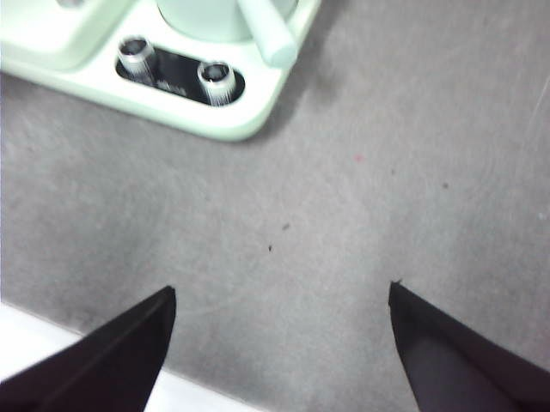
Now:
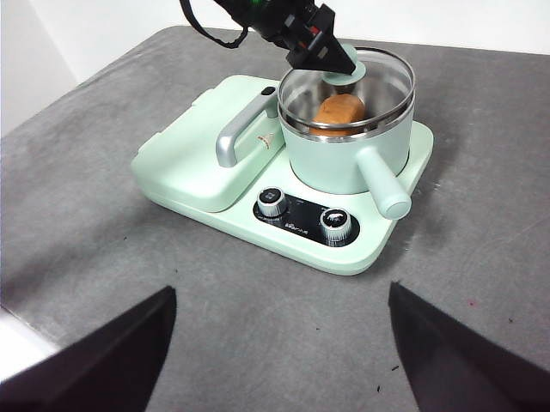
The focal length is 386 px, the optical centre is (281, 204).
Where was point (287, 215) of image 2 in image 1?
[159, 72]
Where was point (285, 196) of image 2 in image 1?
[154, 48]
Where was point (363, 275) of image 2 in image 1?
[253, 140]
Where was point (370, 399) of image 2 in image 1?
[262, 258]
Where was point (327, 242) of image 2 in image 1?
[210, 103]
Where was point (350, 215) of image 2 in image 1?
[232, 69]
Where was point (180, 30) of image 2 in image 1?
out of view
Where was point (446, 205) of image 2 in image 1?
[338, 58]
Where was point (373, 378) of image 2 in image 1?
[264, 238]
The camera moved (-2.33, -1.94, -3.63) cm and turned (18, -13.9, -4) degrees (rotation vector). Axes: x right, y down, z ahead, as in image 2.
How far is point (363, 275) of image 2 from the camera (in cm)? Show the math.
In image 1: (253, 140)
Lens distortion: small
Corrected for the turn = (253, 140) rotated by (-18, 13.9, 4) degrees = (348, 264)
Shift in x = 348 - 363 = -15 px
Pixels from centre = 348 - 281 = 67 px
Depth = (focal length * move right - pixels from centre * move ahead) / shift = (386 * (-2.33) - 67 * (-3.63)) / (-15) = (-899.38 - (-243.21)) / (-15) = -656.17 / (-15) = 43.7 cm
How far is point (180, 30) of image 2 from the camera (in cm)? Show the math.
In image 1: out of view, so can't triangulate
Depth: about 105.1 cm
